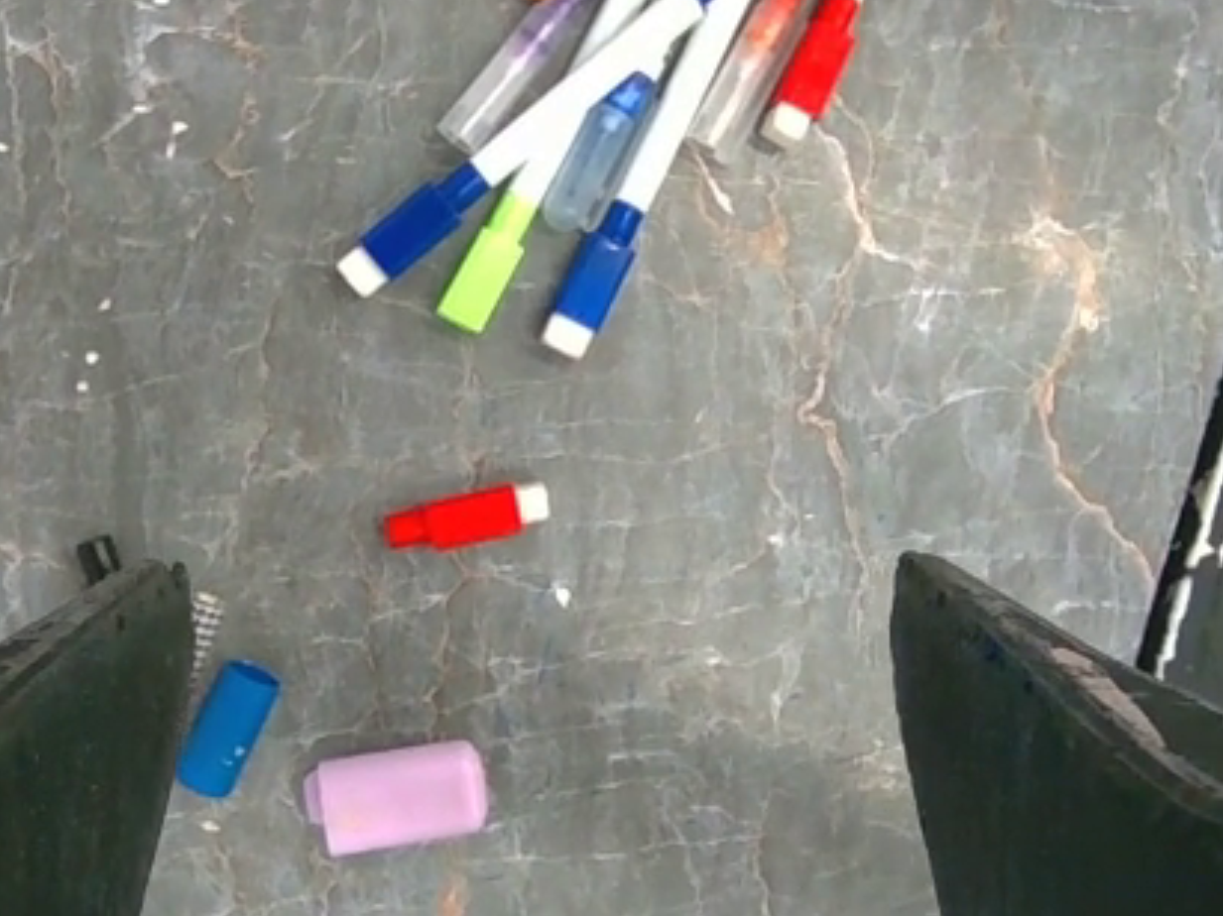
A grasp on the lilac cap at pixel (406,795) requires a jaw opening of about 1 inch.
